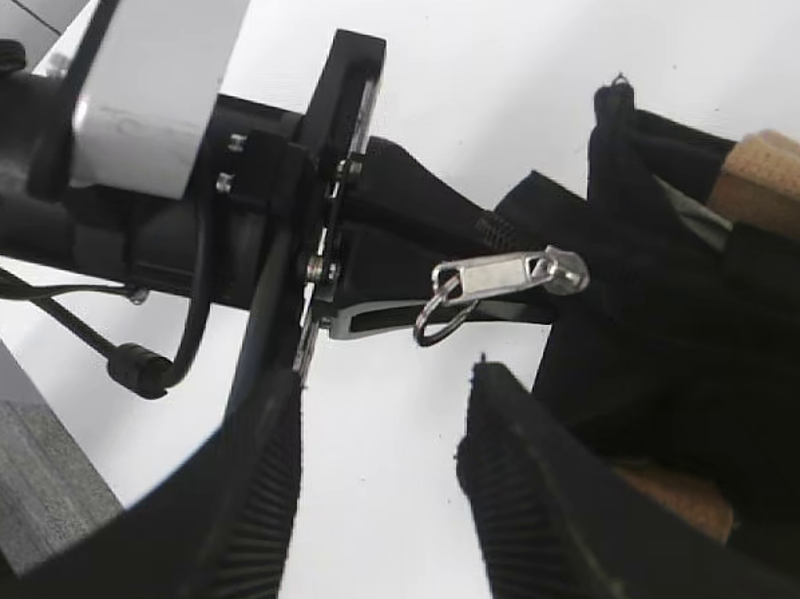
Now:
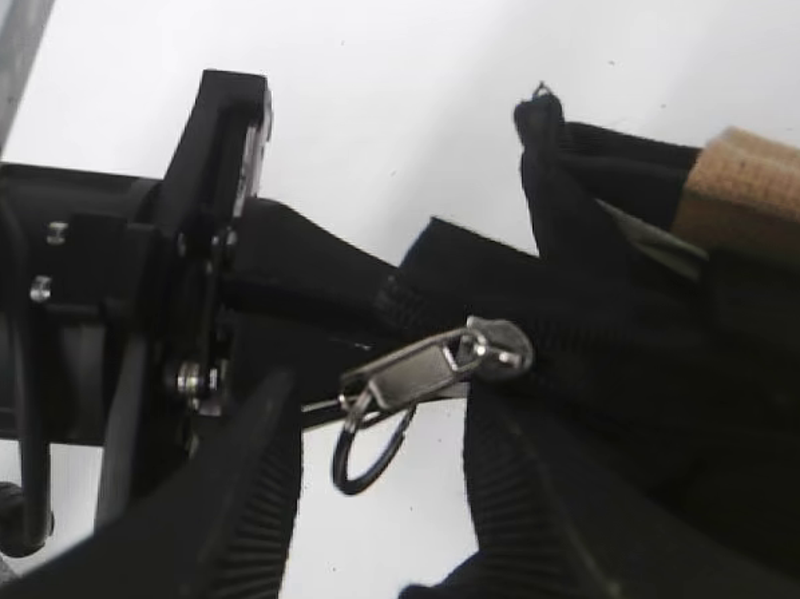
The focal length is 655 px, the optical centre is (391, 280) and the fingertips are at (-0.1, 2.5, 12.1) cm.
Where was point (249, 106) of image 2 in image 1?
[371, 63]
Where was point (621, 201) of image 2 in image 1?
[669, 175]
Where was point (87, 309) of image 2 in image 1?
[258, 202]
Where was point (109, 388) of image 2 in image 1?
[260, 264]
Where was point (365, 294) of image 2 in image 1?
[456, 224]
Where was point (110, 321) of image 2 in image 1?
[271, 214]
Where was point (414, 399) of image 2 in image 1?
[491, 298]
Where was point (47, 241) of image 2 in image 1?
[228, 148]
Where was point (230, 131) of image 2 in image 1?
[352, 82]
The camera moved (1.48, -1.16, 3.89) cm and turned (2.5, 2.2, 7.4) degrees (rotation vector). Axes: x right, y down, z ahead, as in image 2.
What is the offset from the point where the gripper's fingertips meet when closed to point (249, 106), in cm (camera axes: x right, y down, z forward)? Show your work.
In image 1: (371, 63)
Lens distortion: small
With the camera's turn undone = (371, 63) rotated by (-2.5, -2.2, -7.4) degrees = (321, 100)
Shift in x = 321 − 249 = 72 px
Pixels from centre = 321 − 391 = -70 px
Depth = (focal length × move right − pixels from centre × move ahead) ÷ shift = (655 × 1.48 − (-70) × 3.89) ÷ 72 = (969.4 − (-272.3)) ÷ 72 = 1241.7 ÷ 72 = 17.2 cm
Right of the camera = (x − centre x) × depth ÷ focal length = (249 − 391) × 17.2 ÷ 655 = -3.7 cm
Down from the camera = (y − centre y) × depth ÷ focal length = (106 − 280) × 17.2 ÷ 655 = -4.6 cm
Offset = (right, down, depth) − fingertips = (-3.7, -4.6, 17.2) − (-0.1, 2.5, 12.1) = (-3.6, -7.1, 5.1) cm
Would closing now pinch that exact spot? no
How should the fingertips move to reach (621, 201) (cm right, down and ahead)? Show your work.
In image 1: (669, 175)
Lens distortion: small
With the camera's turn undone = (669, 175) rotated by (-2.5, -2.2, -7.4) degrees = (624, 173)
Shift in y = 173 − 201 = -28 px
Pixels from centre = 173 − 280 = -107 px
Depth = (focal length × move down − pixels from centre × move ahead) ÷ shift = (655 × (-1.16) − (-107) × 3.89) ÷ (-28) = (-759.8 − (-416.23)) ÷ (-28) = -343.57 ÷ (-28) = 12.3 cm
Right of the camera = (x − centre x) × depth ÷ focal length = (621 − 391) × 12.3 ÷ 655 = 4.3 cm
Down from the camera = (y − centre y) × depth ÷ focal length = (201 − 280) × 12.3 ÷ 655 = -1.5 cm
Offset = (right, down, depth) − fingertips = (4.3, -1.5, 12.3) − (-0.1, 2.5, 12.1) = (4.4, -4.0, 0.2) cm
Would closing now pinch that exact spot? no
